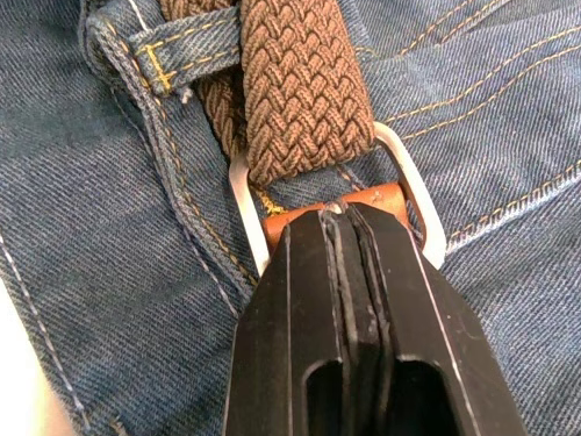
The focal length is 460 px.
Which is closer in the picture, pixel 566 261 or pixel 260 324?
pixel 260 324

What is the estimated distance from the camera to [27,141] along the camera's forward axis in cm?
11.2

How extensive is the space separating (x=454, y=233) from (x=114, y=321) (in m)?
0.077

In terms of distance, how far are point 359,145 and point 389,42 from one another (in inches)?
1.99

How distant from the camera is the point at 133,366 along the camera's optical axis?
9.0 cm

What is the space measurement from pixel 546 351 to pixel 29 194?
0.118m

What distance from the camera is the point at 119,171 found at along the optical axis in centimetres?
10.9

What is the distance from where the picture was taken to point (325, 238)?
0.249ft

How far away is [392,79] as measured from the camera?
0.125 meters

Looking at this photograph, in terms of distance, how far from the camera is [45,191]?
0.107 meters

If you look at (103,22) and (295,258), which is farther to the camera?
(103,22)

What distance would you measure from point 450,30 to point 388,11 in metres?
0.020

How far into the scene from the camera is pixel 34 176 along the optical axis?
10.8 cm

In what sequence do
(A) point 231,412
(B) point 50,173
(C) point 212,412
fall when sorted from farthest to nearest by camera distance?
(B) point 50,173, (C) point 212,412, (A) point 231,412

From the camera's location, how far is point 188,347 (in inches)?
3.66

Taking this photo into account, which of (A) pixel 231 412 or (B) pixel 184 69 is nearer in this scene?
(A) pixel 231 412

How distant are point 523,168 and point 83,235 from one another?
0.346 ft

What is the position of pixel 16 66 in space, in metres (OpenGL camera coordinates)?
(-0.069, 0.038, -0.119)

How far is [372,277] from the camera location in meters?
0.068

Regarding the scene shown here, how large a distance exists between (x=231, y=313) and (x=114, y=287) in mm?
25

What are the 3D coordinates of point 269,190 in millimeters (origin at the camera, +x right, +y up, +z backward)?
(-5, 7, -109)

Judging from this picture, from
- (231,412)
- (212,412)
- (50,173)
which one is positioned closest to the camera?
(231,412)

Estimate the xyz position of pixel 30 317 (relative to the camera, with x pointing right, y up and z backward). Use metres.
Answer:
(-0.053, -0.021, -0.096)
